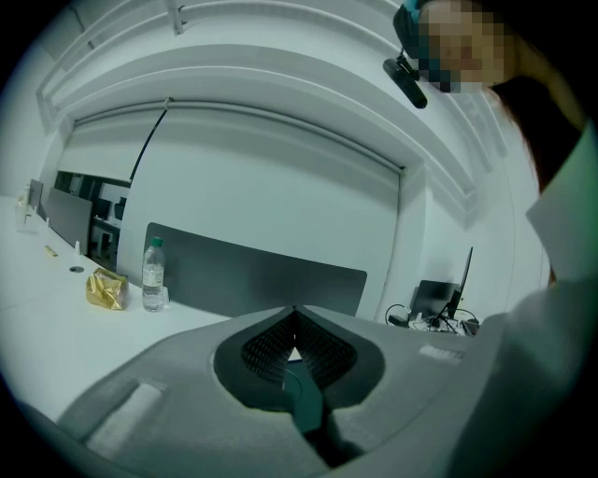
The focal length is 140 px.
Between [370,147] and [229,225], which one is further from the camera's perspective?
[370,147]

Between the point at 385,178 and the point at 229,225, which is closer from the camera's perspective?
the point at 229,225

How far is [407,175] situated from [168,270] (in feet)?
4.827

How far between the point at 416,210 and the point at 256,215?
3.280 ft

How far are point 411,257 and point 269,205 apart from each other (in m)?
0.907

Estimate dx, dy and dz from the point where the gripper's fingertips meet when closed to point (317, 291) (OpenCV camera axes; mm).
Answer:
(60, 136, 358)

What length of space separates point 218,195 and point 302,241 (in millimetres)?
503

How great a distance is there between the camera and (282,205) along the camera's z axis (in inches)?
28.60

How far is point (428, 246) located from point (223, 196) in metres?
1.228

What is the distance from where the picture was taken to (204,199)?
0.639 metres

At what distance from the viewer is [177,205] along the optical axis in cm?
60.6

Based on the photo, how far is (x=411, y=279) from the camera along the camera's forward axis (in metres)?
0.701

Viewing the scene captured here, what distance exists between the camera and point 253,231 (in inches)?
27.44

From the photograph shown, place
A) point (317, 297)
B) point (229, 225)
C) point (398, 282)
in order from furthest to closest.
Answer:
point (398, 282) → point (229, 225) → point (317, 297)

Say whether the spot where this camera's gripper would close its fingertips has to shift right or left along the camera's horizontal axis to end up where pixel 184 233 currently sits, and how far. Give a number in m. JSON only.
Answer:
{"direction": "left", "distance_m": 0.360}

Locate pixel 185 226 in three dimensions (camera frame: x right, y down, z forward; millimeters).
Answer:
(-582, -57, 619)

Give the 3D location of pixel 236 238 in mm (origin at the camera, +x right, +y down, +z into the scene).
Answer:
(-307, 6, 680)

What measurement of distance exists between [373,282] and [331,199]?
24.13 inches

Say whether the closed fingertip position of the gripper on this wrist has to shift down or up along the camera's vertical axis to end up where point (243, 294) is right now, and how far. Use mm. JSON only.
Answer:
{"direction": "down", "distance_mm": 130}

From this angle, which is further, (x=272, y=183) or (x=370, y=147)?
(x=370, y=147)

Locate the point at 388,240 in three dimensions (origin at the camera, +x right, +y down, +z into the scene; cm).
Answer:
(62.7, 2.2, 87.9)

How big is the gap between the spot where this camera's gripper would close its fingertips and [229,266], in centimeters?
37.0

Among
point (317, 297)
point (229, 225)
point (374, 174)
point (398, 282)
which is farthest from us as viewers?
point (374, 174)

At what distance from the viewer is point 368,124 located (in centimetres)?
64.6

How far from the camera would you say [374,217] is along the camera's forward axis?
85.2 centimetres

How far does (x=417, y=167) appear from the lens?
78.2 centimetres

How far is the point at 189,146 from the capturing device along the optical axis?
606 millimetres
